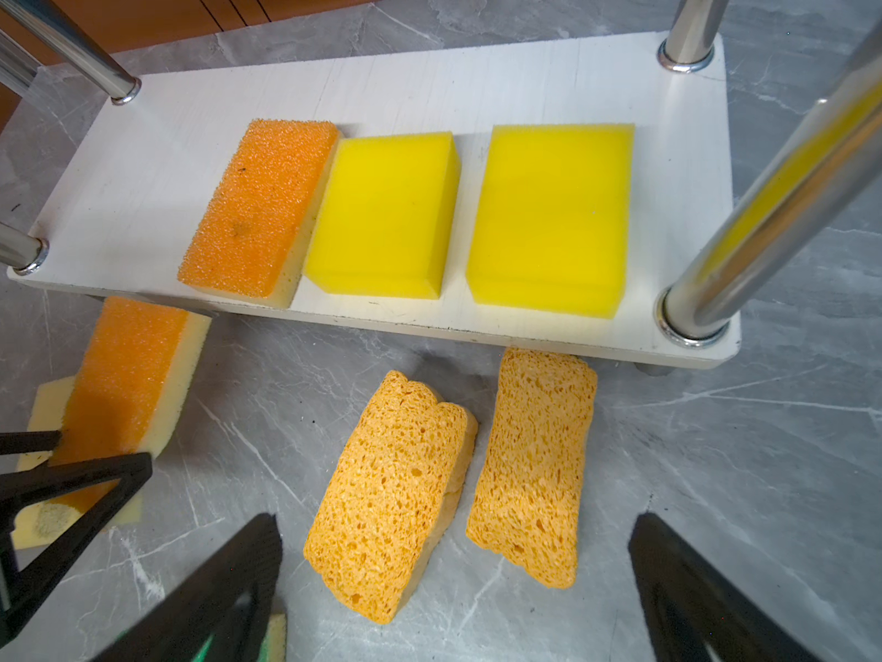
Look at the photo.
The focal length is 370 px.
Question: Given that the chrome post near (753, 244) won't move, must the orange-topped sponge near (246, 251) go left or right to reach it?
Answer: right

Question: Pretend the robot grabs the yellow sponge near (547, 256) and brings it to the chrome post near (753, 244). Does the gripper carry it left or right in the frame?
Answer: right

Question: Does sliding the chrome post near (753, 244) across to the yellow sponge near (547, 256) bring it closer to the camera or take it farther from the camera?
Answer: farther

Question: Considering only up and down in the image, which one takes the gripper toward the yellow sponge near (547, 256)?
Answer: up

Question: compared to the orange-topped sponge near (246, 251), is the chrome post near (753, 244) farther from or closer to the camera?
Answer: closer

